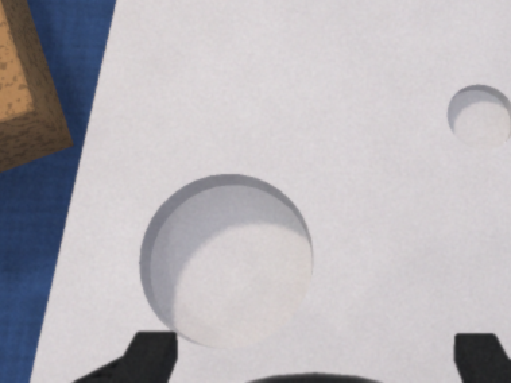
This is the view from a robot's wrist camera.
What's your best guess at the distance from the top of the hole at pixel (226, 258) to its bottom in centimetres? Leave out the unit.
1.6

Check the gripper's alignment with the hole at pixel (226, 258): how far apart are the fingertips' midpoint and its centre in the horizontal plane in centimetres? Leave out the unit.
3.6

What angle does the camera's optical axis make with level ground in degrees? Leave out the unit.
77

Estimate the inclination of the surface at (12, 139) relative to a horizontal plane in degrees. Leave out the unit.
90

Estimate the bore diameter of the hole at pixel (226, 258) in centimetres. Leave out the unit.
5.3

